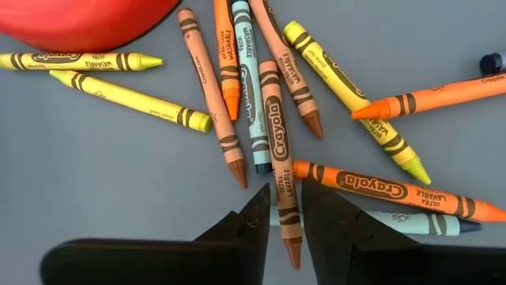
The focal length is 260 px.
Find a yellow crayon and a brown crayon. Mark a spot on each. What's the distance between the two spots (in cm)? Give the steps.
Yellow crayon: pixel (192, 119), depth ≈ 11.9 cm
Brown crayon: pixel (269, 79), depth ≈ 11.5 cm
Gap in the image plane ≈ 4.0 cm
Depth gap = 11.9 - 11.5 = 0.4 cm
Straight-line distance = √(gap in the image plane² + depth gap²) = √(4.0² + 0.4²) = 4.0 cm
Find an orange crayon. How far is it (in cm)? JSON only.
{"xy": [401, 193], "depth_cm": 10.4}
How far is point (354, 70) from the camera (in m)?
0.12
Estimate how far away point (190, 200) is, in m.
0.12
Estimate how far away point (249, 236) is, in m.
0.06
